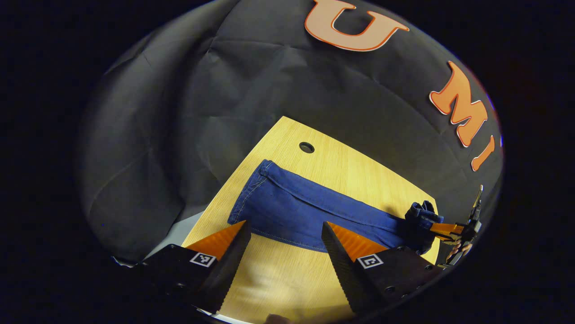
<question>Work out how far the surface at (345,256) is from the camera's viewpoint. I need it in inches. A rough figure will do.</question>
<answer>3 inches</answer>
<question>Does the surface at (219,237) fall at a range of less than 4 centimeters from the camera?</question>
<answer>No</answer>
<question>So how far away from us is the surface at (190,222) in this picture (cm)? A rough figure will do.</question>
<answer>94 centimeters</answer>
